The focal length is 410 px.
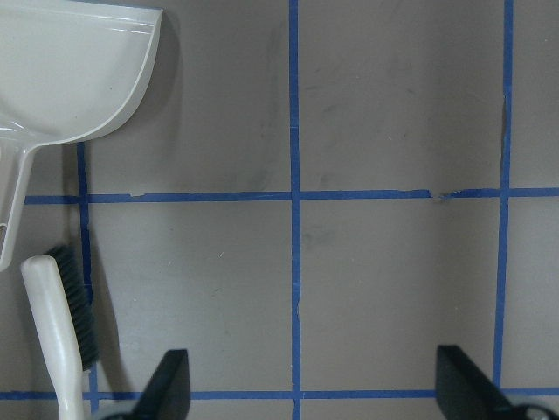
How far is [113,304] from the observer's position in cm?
47.7

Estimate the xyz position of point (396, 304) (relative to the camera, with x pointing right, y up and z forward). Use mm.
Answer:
(136, -109, 474)

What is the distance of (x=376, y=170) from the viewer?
45.9 cm

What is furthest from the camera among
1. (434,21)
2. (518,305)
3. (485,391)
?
(518,305)

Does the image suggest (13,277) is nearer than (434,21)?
No

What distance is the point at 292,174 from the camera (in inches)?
18.12

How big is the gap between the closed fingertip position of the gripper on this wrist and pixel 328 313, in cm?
32.5

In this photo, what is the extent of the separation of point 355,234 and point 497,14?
284 mm

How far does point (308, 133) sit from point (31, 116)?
31.4 centimetres

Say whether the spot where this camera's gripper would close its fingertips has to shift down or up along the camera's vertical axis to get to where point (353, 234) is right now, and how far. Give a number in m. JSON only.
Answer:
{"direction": "up", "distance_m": 0.031}

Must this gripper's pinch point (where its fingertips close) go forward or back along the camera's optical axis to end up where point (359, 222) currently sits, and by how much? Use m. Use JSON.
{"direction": "forward", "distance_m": 0.305}

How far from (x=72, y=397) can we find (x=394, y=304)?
36.6 cm

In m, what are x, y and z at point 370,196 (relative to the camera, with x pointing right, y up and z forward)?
(0.103, 0.017, 0.462)

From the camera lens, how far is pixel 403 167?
0.46m

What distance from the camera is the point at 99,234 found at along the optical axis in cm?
47.0

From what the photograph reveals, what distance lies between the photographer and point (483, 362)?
1.574 feet

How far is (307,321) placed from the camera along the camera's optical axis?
47.7cm

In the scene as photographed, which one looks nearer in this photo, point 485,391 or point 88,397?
point 485,391

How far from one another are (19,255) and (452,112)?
0.52 metres

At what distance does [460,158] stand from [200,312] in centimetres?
34.7

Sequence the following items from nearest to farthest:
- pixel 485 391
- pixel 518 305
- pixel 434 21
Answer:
pixel 485 391
pixel 434 21
pixel 518 305

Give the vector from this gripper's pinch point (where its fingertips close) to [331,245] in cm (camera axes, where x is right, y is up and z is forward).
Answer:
(4.6, 1.9, 30.7)

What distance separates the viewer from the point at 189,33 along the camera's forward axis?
0.45 m

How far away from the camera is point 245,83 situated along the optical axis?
1.478 ft

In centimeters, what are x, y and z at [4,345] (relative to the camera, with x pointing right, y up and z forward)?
(-33.1, -16.0, 48.3)

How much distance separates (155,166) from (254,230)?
0.438ft
